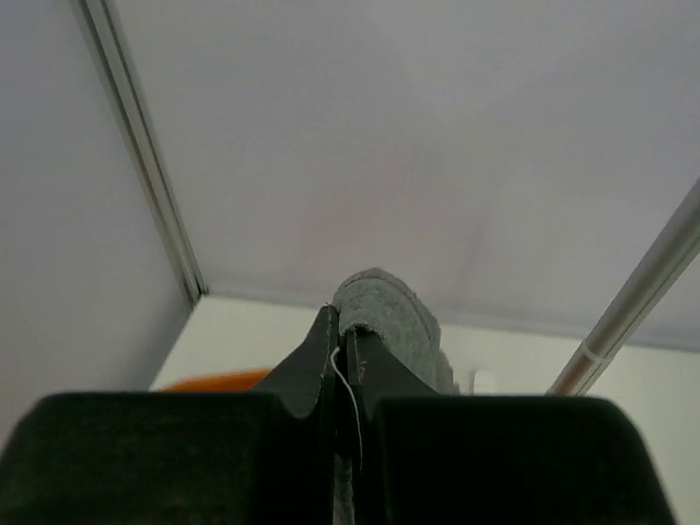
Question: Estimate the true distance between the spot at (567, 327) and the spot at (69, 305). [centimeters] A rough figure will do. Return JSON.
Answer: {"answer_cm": 73}

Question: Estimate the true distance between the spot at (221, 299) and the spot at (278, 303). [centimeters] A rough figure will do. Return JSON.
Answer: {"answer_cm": 10}

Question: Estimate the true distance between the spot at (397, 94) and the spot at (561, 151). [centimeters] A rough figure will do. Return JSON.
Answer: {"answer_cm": 21}

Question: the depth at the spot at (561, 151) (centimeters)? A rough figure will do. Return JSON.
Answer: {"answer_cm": 51}

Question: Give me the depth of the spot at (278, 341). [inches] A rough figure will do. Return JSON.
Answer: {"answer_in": 27}

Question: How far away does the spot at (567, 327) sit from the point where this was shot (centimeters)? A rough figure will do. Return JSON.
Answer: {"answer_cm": 71}

